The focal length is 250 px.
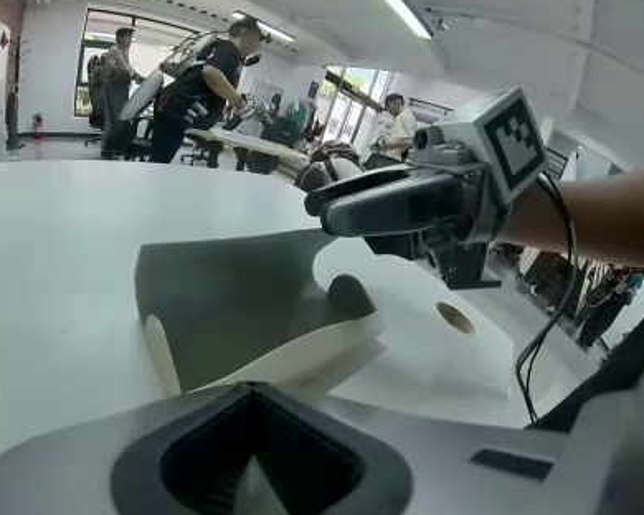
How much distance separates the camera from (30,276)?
0.326 ft

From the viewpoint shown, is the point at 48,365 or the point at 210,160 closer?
the point at 48,365

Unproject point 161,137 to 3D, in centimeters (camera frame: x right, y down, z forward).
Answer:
(-100.1, -81.2, 130.6)

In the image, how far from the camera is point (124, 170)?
312mm

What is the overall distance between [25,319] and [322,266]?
0.27 m

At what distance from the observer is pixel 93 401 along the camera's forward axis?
75mm

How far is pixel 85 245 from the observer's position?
0.498 ft

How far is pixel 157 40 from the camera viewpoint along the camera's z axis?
3.11 metres

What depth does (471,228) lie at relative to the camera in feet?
0.60

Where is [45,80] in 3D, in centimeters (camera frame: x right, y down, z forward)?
(-444.5, -328.3, 202.8)

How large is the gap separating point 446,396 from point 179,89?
178.1 centimetres

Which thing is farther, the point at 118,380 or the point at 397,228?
the point at 397,228

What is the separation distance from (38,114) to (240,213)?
5530 mm

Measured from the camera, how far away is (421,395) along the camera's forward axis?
18.0 cm

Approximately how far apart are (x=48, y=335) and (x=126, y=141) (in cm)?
250.9

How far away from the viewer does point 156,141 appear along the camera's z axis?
1.31 metres

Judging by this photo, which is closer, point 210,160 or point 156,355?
point 156,355

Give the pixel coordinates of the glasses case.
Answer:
(236, 307)
